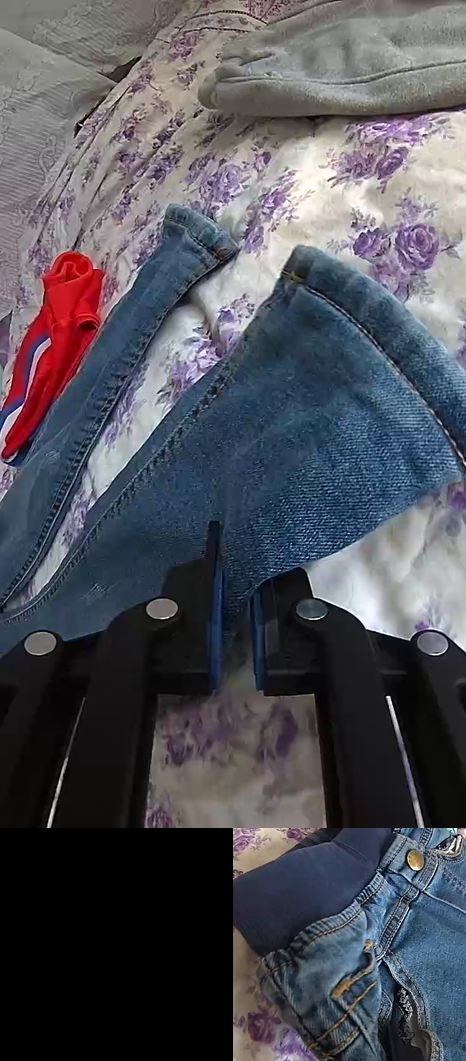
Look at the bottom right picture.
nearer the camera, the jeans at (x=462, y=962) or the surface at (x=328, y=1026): the surface at (x=328, y=1026)
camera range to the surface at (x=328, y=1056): 76 mm
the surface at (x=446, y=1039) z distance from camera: 115 mm
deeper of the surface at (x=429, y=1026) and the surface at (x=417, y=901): the surface at (x=417, y=901)
